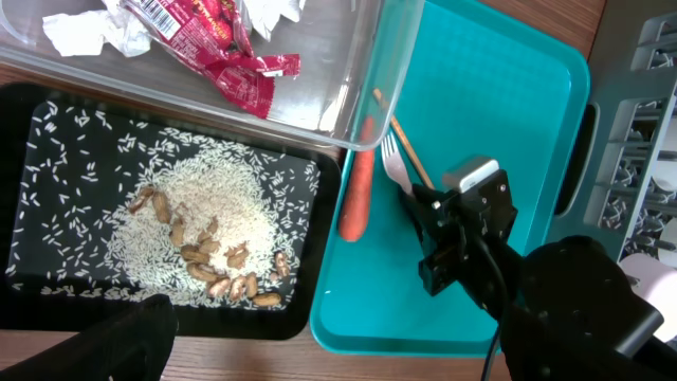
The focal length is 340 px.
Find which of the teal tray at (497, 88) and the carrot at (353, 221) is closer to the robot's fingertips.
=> The carrot
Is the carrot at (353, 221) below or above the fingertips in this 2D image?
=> Above
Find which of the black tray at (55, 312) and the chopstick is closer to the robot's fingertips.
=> The chopstick
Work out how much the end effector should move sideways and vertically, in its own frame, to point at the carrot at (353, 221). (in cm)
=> 1.4 cm right / 11.0 cm down
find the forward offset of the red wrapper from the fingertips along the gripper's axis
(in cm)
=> 22.6 cm
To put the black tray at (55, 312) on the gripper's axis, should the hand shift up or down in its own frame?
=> Down
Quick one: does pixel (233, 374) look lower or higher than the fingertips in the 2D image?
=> Lower
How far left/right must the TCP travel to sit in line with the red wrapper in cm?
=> 11.1 cm left
